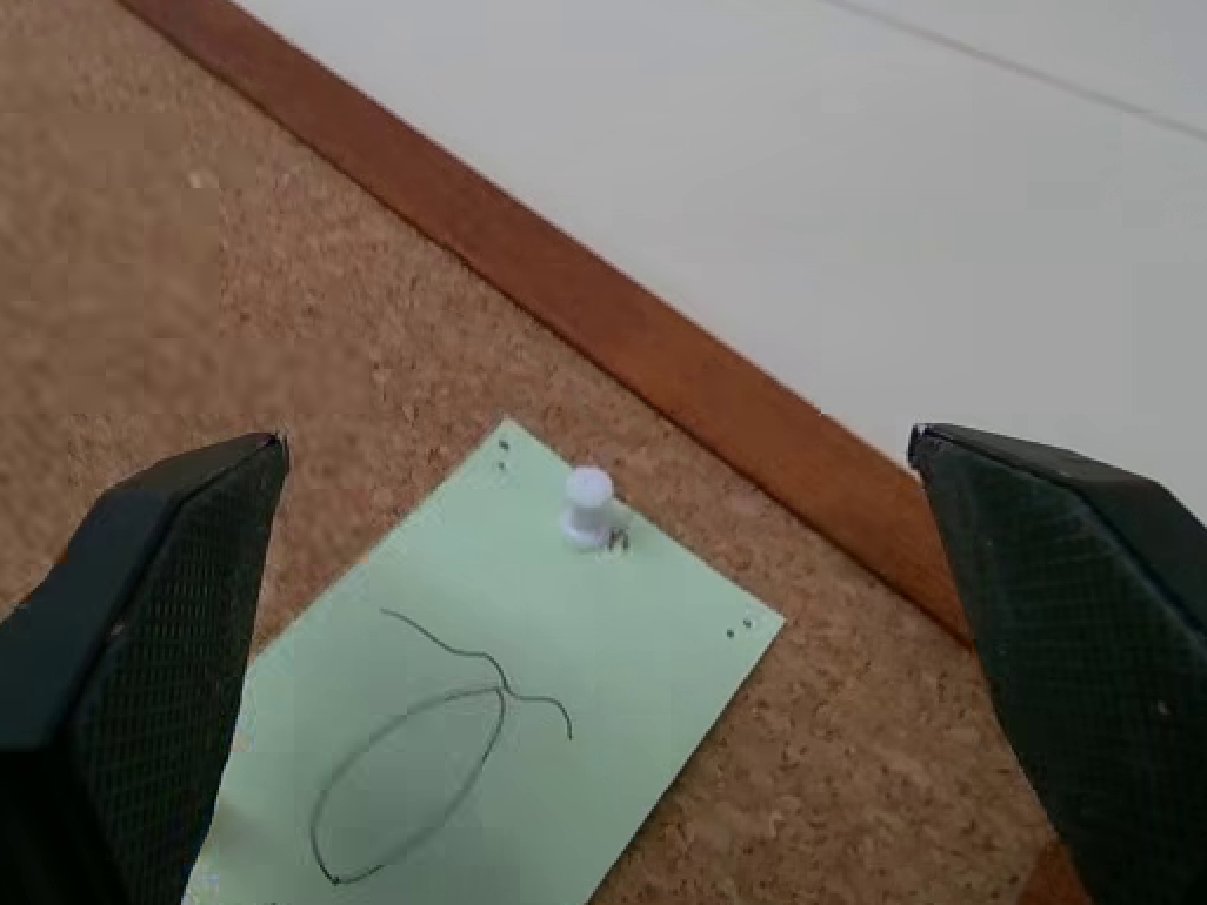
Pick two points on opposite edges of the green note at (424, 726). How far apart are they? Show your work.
True size ~ 5.0 cm
Edges: (289, 629), (613, 863)
Size in pixels = sqrt((613 - 289)**2 + (863 - 629)**2) = 400 px
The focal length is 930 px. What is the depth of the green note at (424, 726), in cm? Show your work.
Depth = focal length * true size / size in pixels = 930 * 5.0 / 400 = 11.6 cm
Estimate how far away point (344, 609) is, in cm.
12.5
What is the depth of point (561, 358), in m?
0.153
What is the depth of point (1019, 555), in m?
0.082
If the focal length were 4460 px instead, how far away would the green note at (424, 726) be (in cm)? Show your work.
Depth = focal length * true size / size in pixels = 4460 * 5.0 / 400 = 55.8 cm
